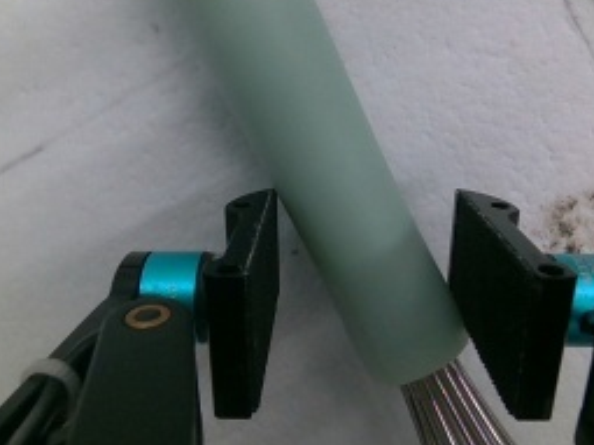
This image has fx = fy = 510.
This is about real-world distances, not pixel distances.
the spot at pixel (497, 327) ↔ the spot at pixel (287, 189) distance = 4.1cm
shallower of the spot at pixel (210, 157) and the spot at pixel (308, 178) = The spot at pixel (308, 178)
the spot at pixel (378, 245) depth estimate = 8.7cm
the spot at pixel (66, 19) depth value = 11.0cm
